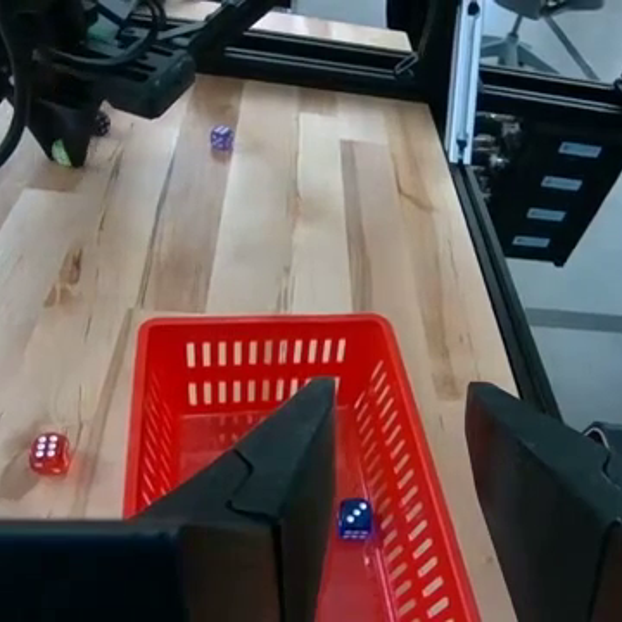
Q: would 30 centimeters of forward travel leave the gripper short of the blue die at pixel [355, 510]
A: no
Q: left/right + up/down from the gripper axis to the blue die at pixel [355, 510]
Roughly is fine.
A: That's 1 centimeter left and 11 centimeters down.
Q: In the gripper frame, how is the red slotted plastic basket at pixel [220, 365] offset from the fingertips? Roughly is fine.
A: The gripper should go 7 centimeters left, 6 centimeters down and 14 centimeters forward.
